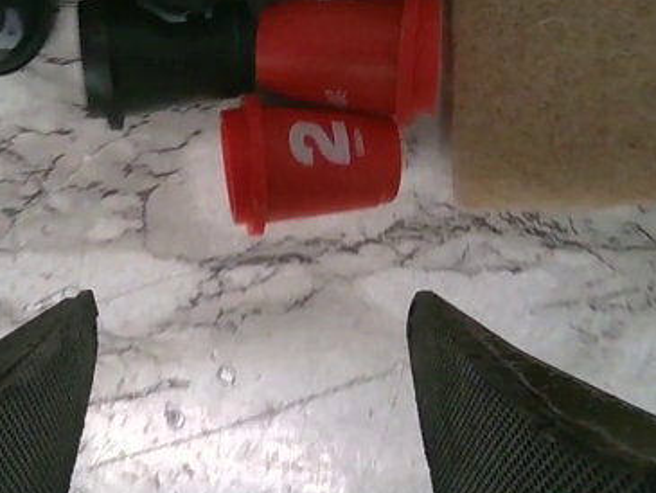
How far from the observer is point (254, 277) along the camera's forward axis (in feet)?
0.69

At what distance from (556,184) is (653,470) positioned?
14.0 cm

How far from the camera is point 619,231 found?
0.681 feet

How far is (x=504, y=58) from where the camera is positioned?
0.615ft

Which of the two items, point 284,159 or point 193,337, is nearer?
point 284,159

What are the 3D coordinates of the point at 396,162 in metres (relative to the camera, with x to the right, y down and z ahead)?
(0.017, -0.021, 0.179)

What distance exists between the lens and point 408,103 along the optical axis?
168mm

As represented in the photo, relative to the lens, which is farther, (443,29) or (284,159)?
(443,29)

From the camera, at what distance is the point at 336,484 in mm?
226

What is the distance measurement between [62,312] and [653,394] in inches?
6.91

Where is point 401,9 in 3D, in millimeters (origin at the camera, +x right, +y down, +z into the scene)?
(17, -55, 164)

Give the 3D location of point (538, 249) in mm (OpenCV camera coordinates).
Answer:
(60, 1, 208)

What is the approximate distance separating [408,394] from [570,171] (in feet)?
0.26

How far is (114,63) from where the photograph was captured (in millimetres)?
164

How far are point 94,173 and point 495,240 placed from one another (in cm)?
11.8

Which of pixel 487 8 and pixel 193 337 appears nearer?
pixel 487 8

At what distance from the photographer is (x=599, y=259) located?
0.688ft

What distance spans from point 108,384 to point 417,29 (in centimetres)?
13.9

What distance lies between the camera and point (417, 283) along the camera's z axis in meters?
0.21

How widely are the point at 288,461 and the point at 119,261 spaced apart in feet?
0.27

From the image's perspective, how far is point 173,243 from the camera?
207 millimetres

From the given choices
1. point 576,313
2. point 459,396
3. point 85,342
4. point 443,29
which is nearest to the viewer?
point 459,396

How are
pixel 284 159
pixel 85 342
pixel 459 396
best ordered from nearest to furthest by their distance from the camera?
pixel 459 396 → pixel 85 342 → pixel 284 159
